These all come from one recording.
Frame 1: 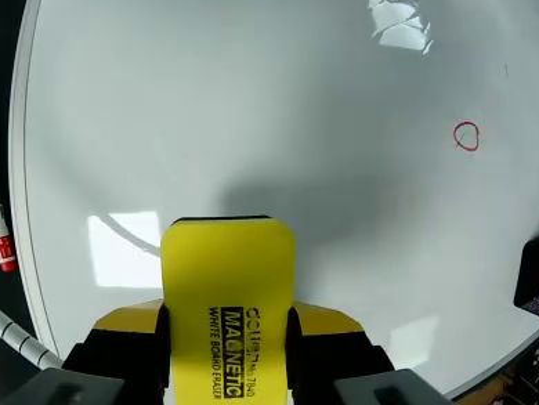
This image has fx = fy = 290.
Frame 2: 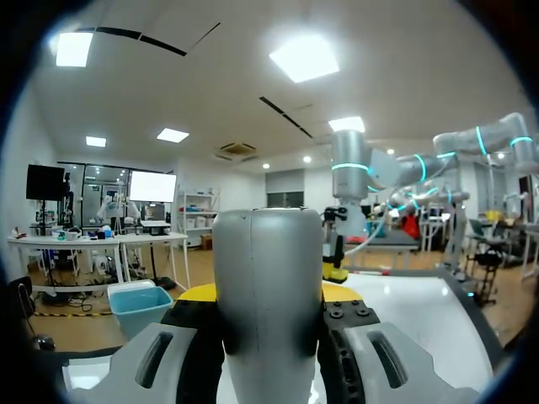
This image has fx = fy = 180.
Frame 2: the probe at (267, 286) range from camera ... 0.07 m
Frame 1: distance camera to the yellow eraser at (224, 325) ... 0.10 m
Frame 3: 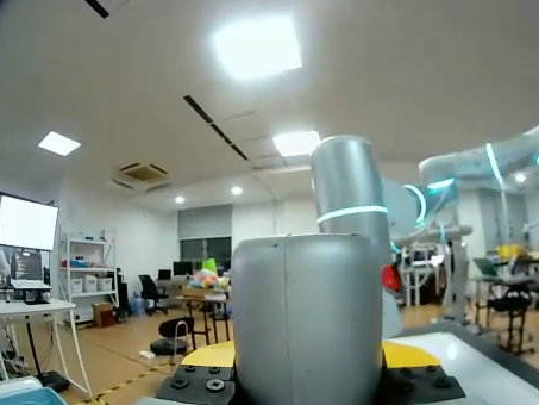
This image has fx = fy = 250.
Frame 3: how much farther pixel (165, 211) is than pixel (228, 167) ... 1.89 m
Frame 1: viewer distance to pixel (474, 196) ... 0.20 m
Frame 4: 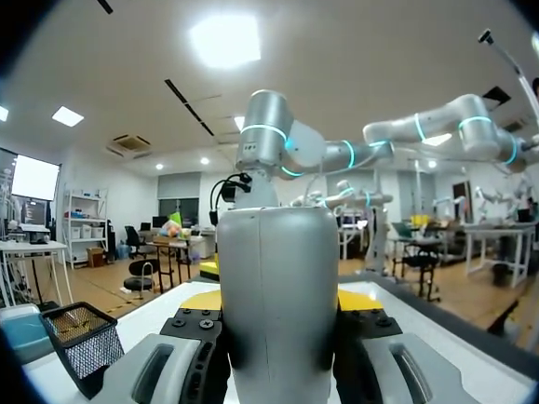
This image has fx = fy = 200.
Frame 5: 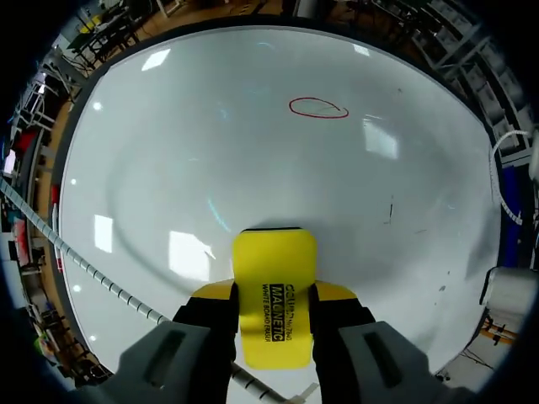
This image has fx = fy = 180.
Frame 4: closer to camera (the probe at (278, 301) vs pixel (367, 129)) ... The probe at (278, 301)
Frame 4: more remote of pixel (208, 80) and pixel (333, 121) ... Pixel (333, 121)
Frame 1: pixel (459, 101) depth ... 0.20 m
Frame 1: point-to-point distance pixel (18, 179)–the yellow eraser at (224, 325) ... 0.18 m
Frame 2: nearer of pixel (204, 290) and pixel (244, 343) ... Pixel (244, 343)
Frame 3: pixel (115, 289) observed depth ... 4.00 m
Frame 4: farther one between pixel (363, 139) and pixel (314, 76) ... Pixel (363, 139)
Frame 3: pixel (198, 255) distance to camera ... 5.59 m
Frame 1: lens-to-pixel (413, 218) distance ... 0.19 m
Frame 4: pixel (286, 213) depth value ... 0.07 m
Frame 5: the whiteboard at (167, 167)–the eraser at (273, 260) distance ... 0.11 m
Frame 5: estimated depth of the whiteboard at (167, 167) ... 0.13 m
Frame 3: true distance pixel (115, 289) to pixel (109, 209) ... 1.56 m
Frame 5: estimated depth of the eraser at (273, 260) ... 0.10 m
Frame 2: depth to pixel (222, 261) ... 0.07 m
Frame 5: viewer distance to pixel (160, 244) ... 0.12 m
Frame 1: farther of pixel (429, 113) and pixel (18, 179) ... Pixel (429, 113)
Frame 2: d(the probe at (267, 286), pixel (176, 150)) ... 4.82 m
